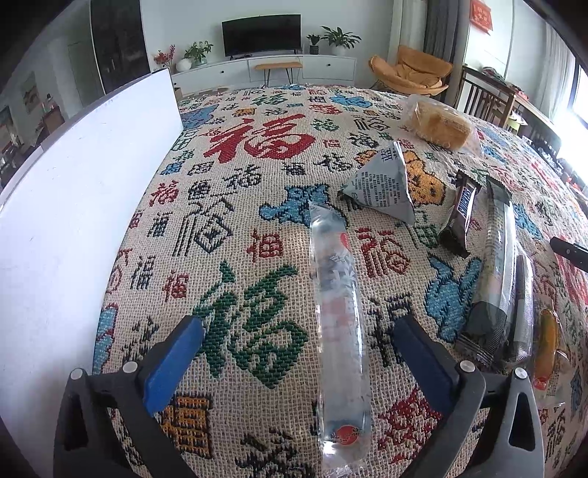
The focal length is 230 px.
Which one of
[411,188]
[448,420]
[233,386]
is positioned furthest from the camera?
[411,188]

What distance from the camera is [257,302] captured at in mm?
119

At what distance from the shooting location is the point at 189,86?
73.70 inches

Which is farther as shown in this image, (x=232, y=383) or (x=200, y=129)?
(x=200, y=129)

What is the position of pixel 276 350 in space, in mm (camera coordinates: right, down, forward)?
(-10, 48, 104)

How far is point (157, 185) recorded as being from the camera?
0.599ft

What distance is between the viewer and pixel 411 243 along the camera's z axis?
0.141 metres

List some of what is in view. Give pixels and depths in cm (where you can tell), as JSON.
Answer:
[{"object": "clear snack tube", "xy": [340, 328]}, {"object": "tablecloth", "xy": [235, 206], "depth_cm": 16.2}]

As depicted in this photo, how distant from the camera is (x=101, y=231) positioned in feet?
0.385

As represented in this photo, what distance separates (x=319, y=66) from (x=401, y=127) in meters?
2.436

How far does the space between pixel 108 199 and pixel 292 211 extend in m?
0.143

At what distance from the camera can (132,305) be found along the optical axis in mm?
114

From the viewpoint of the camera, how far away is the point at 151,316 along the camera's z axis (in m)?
0.112

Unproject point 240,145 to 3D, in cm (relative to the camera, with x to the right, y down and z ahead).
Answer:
(-5.9, -11.4, 21.6)

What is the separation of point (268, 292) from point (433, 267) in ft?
0.348

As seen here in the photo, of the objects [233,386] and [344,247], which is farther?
[344,247]

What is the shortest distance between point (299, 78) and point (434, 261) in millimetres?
2638

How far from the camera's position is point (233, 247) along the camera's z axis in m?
0.140
